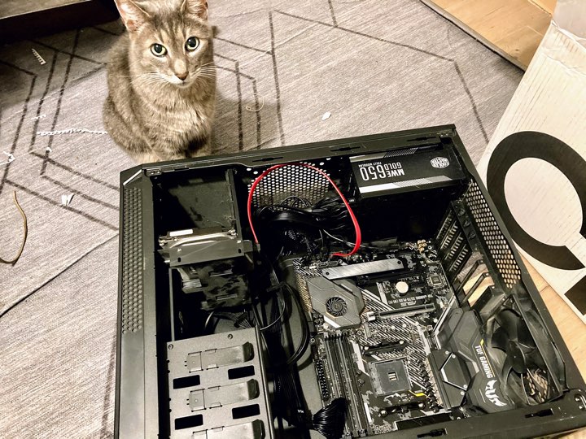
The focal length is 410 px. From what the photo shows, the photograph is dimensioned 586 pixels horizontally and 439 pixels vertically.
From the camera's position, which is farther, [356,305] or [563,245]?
[563,245]

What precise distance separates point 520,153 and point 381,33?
0.81 metres

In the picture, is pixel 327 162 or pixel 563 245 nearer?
pixel 327 162

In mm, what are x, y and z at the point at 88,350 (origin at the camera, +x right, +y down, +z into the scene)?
(-505, 324, 1009)

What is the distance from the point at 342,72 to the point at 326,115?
21 centimetres

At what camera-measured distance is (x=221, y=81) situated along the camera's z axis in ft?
4.78

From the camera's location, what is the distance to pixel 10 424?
93cm

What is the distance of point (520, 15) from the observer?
1.59 meters

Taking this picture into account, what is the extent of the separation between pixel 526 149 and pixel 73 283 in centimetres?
121

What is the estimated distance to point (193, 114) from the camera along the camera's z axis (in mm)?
1032

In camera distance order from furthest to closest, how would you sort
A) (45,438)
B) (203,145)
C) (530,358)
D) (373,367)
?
(203,145)
(45,438)
(373,367)
(530,358)

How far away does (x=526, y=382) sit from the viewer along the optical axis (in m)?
0.66

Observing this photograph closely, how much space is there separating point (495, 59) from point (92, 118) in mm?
1437

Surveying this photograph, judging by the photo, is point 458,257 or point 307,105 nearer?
point 458,257

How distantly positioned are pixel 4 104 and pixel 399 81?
4.51ft

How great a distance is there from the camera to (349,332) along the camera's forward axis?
2.58ft

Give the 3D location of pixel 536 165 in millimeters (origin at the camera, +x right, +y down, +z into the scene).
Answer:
(575, -128, 964)

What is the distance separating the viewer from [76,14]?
1.49 metres

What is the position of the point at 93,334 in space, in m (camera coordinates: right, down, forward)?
(-0.50, 0.29, 1.03)

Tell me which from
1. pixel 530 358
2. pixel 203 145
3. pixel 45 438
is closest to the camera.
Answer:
pixel 530 358

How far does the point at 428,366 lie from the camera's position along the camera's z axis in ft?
2.49

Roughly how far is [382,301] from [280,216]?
27cm

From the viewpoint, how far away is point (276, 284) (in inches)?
32.0
